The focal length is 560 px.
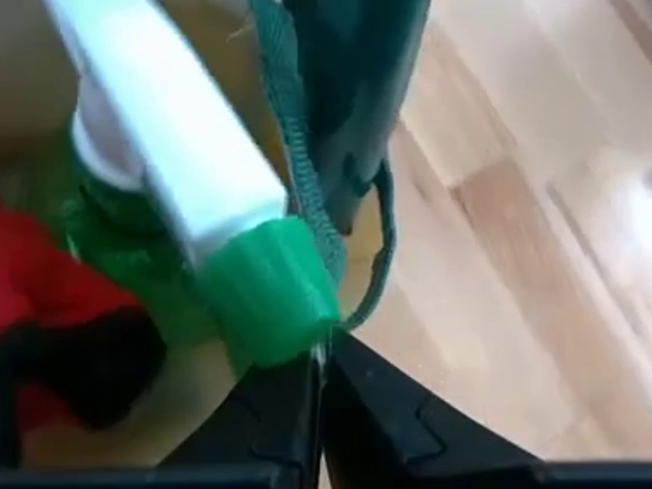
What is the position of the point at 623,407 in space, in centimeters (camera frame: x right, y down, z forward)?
(13.6, 7.5, 27.1)

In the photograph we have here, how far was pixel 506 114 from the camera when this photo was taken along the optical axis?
0.282 m

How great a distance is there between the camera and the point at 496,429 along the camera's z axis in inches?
10.02

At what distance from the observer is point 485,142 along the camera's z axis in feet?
0.908

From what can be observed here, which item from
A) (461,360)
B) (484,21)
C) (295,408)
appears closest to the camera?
(295,408)

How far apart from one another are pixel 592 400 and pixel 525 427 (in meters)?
0.036

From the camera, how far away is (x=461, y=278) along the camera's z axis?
26.3 centimetres

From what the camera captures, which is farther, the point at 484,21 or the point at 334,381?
the point at 484,21

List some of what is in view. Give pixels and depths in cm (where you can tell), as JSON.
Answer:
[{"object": "white nozzle", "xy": [162, 145], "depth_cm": 8.8}, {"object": "loop handle", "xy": [360, 42]}]

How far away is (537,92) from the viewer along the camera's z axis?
288 mm

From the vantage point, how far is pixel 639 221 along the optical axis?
0.949 feet

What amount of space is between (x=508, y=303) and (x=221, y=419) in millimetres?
221

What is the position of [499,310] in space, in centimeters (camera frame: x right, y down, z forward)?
(7.8, 3.0, 26.4)

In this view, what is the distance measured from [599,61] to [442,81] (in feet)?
0.285

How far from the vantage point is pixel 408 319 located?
253 millimetres

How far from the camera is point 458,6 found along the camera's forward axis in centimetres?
28.6

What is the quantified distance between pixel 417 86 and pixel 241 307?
21.4 cm

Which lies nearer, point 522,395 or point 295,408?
point 295,408
